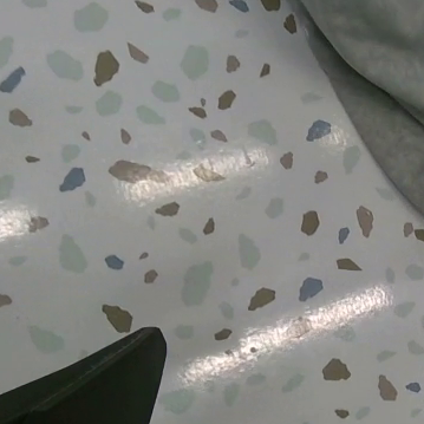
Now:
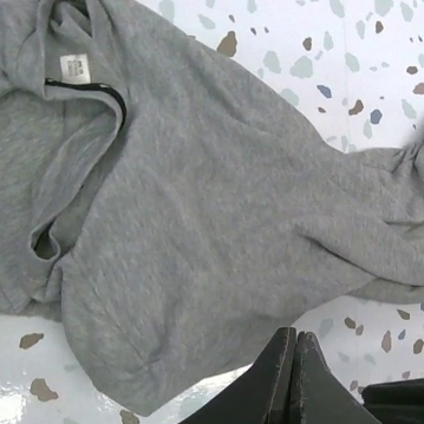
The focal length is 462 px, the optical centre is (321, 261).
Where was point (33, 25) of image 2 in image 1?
out of view
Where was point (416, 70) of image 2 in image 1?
out of view
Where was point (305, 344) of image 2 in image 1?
on the gripper
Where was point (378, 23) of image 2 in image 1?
out of view
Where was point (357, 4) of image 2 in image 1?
out of view
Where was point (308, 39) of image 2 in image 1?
out of view
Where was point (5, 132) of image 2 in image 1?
out of view
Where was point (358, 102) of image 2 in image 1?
out of view
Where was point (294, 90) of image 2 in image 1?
out of view
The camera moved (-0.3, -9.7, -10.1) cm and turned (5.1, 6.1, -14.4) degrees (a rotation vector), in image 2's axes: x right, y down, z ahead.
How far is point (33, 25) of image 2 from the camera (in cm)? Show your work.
In image 1: out of view, so can't triangulate
Estimated depth ≈ 30.1 cm
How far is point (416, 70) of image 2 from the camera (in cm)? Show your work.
In image 1: out of view, so can't triangulate
Estimated depth ≈ 46.0 cm
